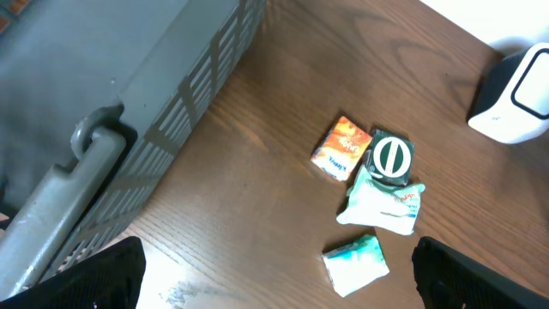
In the left-right direction, the packet at (383, 205) is displaced from the claw by 141 mm right.
In the left-right direction, the grey basket at (29, 232) is displaced from the claw by 78 mm left.
In the pointing direction, the distance still to close between the jaws and the packet at (383, 205) is 228 mm.
